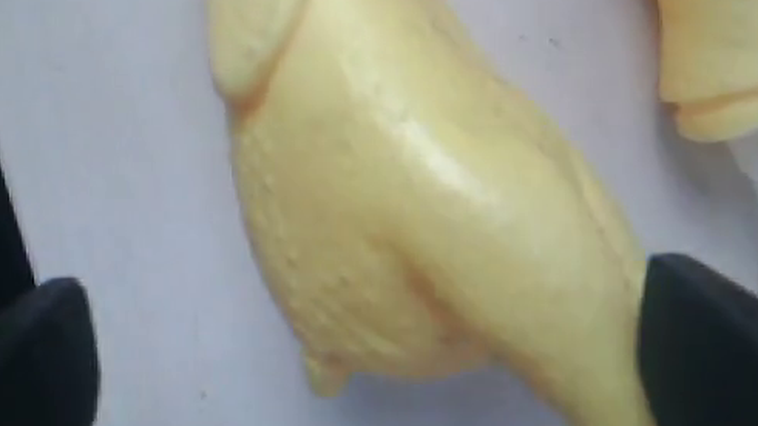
I need to center on the long rubber chicken located at (743, 56). Shift left or right?
Options: left | right
-> right
How far away from the viewer does the long rubber chicken located at (743, 56) sit?
Options: 14.2 centimeters | 30.0 centimeters | 20.6 centimeters
-> 20.6 centimeters
